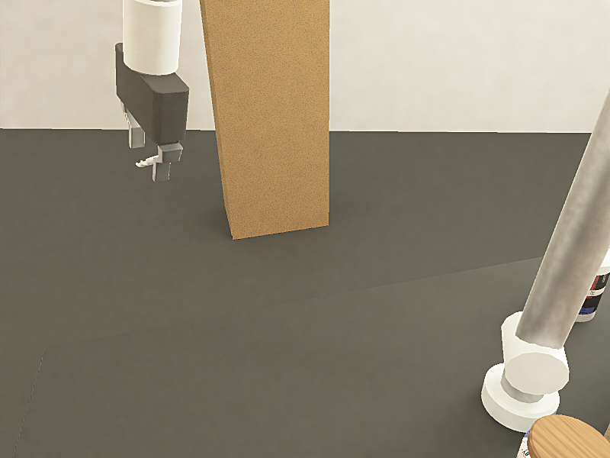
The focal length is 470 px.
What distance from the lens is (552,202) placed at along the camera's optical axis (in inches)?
92.82

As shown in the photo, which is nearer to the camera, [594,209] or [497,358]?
[594,209]

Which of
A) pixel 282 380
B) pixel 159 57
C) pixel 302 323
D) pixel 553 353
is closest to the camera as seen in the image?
pixel 159 57

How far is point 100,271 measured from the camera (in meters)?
1.935

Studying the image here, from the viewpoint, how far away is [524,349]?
0.530 m

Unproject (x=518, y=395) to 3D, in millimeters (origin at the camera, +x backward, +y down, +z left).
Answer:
(-573, 202, -259)

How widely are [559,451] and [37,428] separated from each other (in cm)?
59.9

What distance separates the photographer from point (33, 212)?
2.390m

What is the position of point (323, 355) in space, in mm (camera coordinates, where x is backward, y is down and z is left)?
(-695, 186, -28)

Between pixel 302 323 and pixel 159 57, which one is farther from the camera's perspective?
pixel 302 323

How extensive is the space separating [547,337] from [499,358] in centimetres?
17.9

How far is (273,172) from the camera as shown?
6.572 feet

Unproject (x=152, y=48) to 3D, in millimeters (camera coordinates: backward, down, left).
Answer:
(-468, -179, 152)

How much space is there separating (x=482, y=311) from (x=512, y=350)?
9.22 inches

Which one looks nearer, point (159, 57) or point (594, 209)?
point (594, 209)

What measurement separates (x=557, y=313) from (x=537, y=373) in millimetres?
81

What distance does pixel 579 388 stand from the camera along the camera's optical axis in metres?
0.633

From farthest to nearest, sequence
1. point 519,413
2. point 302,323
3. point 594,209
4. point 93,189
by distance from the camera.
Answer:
point 93,189
point 302,323
point 519,413
point 594,209

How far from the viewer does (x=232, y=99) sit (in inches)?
71.20

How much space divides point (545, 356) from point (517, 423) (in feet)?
0.355

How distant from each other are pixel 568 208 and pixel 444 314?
0.346 meters

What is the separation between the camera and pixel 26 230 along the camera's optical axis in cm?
223.3

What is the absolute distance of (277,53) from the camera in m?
1.767
